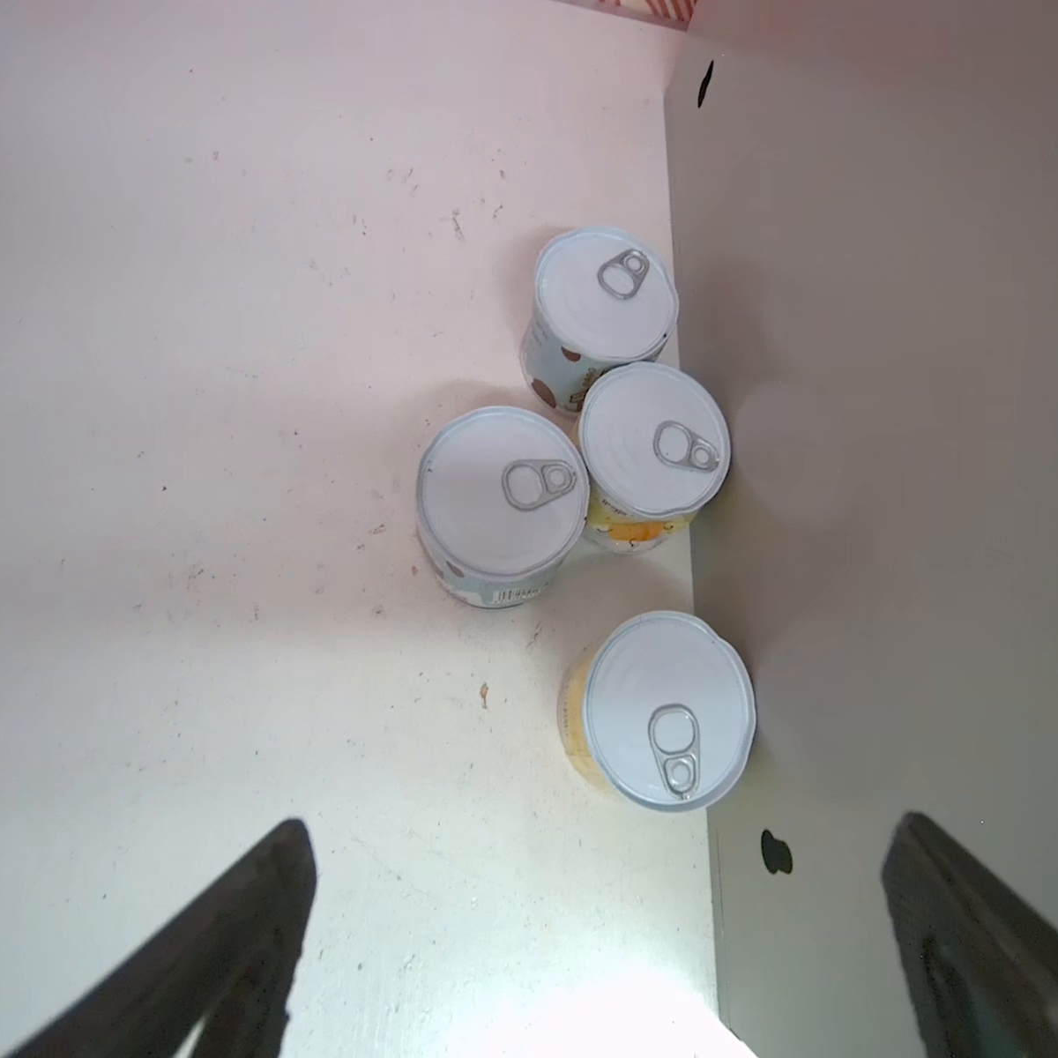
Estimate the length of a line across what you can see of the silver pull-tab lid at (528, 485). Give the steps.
Physical span ≈ 3.2 cm
Opposite edges: (502, 485), (574, 485)
Span in pixels = 574 − 502 = 72 px
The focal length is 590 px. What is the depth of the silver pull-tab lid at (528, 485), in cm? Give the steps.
Depth = focal length × physical span ÷ span in pixels = 590 × 3.2 ÷ 72 = 26.2 cm
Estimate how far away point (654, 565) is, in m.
0.326
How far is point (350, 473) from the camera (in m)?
0.304
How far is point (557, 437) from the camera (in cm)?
26.7
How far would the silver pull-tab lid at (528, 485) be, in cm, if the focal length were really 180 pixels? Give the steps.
Depth = focal length × physical span ÷ span in pixels = 180 × 3.2 ÷ 72 = 8.0 cm
